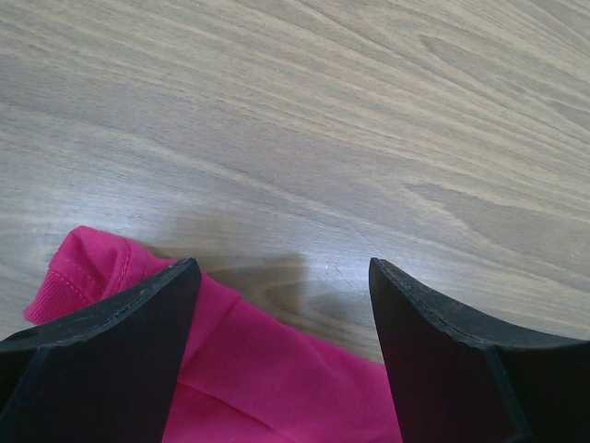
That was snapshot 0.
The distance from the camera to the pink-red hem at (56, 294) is 13 cm.
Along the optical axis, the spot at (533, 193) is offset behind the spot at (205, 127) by 7 cm.
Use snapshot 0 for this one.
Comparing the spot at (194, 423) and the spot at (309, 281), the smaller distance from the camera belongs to the spot at (194, 423).
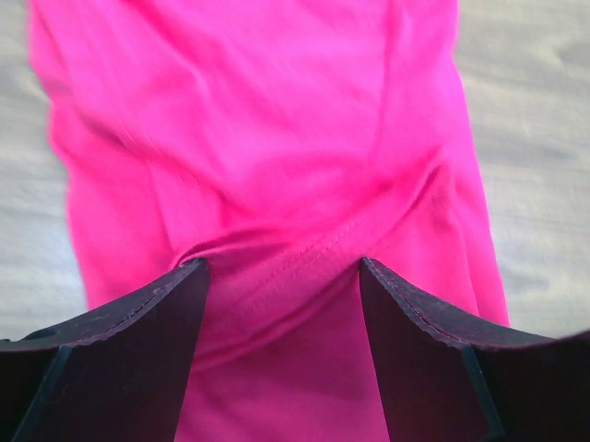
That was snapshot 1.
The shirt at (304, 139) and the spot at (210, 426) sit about 14 cm from each other.
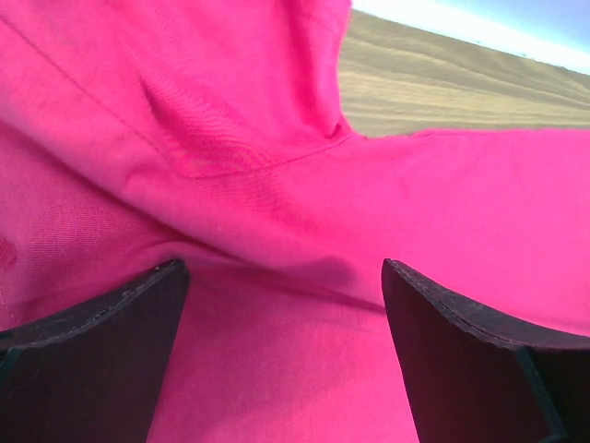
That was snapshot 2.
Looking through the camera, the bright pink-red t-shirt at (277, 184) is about 16 cm away.
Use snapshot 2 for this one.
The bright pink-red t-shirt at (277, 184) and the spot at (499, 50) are 19 cm apart.
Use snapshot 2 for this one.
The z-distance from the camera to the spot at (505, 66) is 24 cm.
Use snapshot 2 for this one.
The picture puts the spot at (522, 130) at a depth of 25 cm.
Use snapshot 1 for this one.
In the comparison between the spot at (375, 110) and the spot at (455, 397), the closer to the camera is the spot at (455, 397).
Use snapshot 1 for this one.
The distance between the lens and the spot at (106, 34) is 17 cm.
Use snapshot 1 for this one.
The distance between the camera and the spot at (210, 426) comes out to 16 cm.
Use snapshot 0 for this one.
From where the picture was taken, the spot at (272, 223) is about 18 cm away.
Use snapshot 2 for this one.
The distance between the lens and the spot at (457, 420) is 8 cm.
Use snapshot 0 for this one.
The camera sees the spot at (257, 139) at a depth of 18 cm.
